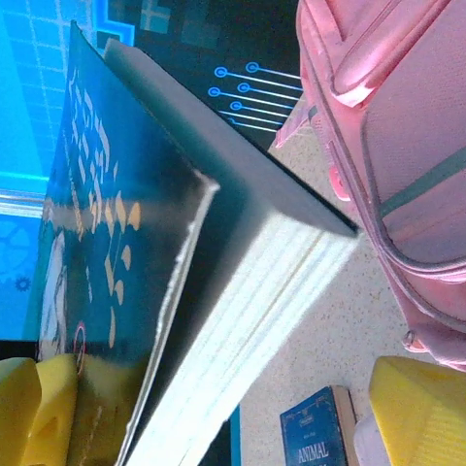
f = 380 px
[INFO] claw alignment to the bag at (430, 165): 12 centimeters right; 2 centimeters up
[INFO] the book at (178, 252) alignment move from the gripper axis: 0 centimeters left; 5 centimeters up
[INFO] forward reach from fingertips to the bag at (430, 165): 12 centimeters
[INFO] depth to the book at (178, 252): 6 centimeters
